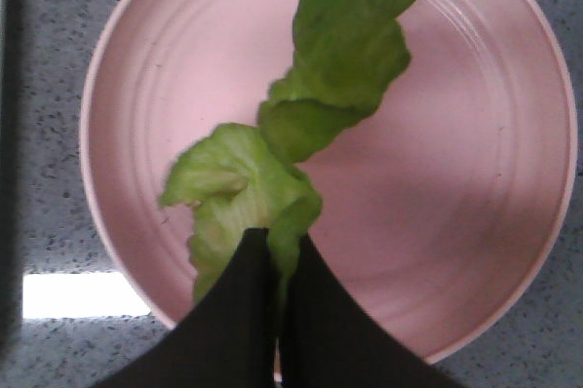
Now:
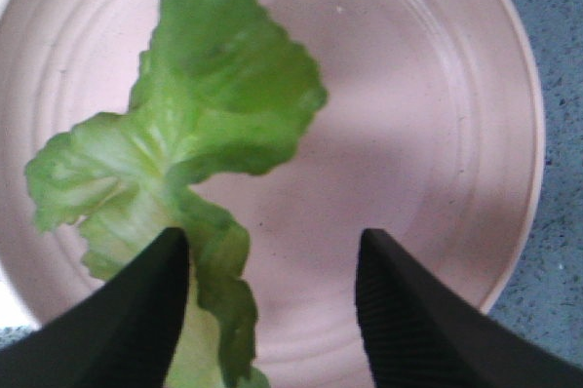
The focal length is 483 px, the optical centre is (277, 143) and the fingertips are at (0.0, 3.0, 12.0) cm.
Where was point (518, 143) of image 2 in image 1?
[552, 152]
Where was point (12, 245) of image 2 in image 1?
[118, 226]
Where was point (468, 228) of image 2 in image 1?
[503, 225]
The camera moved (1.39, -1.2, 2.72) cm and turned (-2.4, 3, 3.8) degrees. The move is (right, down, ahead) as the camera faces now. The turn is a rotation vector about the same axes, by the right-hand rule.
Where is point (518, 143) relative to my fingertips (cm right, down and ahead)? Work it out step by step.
Match in image 1: (552, 152)
Lens distortion: small
With the camera's turn undone = (552, 152) rotated by (2.4, -3, -3.8) degrees = (519, 115)
Shift in y = 115 - 143 = -28 px
Pixels from centre = 115 - 143 = -28 px
Depth = (focal length * move down - pixels from centre * move ahead) / shift = (483 * (-1.2) - (-28) * 2.72) / (-28) = (-579.6 - (-76.16)) / (-28) = -503.44 / (-28) = 18.0 cm
Right of the camera = (x - centre x) * depth / focal length = (518 - 277) * 18.0 / 483 = 9.0 cm
Down from the camera = (y - centre y) * depth / focal length = (143 - 143) * 18.0 / 483 = 0.0 cm
From the fingertips = (right, down, depth) - fingertips = (9.0, 0.0, 18.0) - (0.0, 3.0, 12.0) = (9.0, -3.0, 6.0) cm
Would closing now pinch that exact spot? no
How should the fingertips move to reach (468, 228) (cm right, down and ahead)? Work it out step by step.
Match in image 1: (503, 225)
Lens distortion: small
With the camera's turn undone = (503, 225) rotated by (2.4, -3, -3.8) degrees = (476, 189)
Shift in y = 189 - 228 = -39 px
Pixels from centre = 189 - 143 = 46 px
Depth = (focal length * move down - pixels from centre * move ahead) / shift = (483 * (-1.2) - 46 * 2.72) / (-39) = (-579.6 - 125.12) / (-39) = -704.72 / (-39) = 18.1 cm
Right of the camera = (x - centre x) * depth / focal length = (468 - 277) * 18.1 / 483 = 7.2 cm
Down from the camera = (y - centre y) * depth / focal length = (228 - 143) * 18.1 / 483 = 3.2 cm
From the fingertips = (right, down, depth) - fingertips = (7.2, 3.2, 18.1) - (0.0, 3.0, 12.0) = (7.2, 0.2, 6.1) cm
Would closing now pinch that exact spot? no
